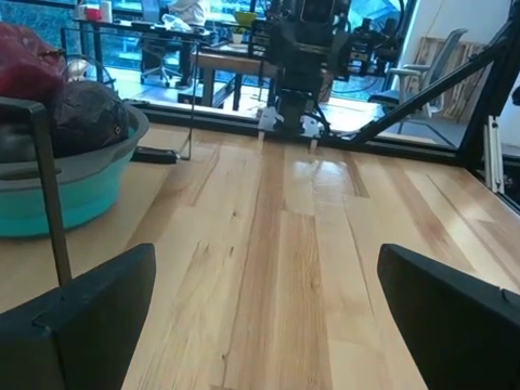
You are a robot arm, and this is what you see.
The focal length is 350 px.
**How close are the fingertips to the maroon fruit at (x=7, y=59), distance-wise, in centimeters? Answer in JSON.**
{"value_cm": 23.7}

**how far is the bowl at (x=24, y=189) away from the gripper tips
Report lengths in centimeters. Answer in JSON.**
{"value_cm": 17.3}

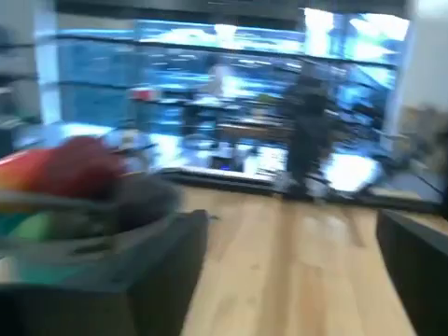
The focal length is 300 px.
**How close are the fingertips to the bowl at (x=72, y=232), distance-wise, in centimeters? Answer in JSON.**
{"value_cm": 23.5}

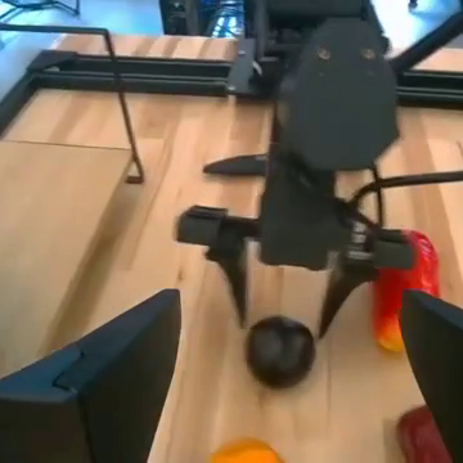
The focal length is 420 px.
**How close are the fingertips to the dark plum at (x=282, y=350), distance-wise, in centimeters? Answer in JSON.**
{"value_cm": 22.2}

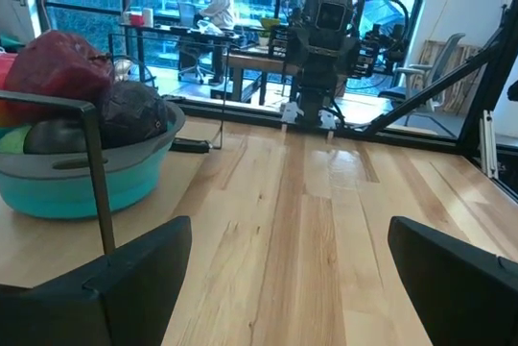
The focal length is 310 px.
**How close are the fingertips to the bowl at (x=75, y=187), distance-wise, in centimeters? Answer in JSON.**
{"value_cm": 22.2}

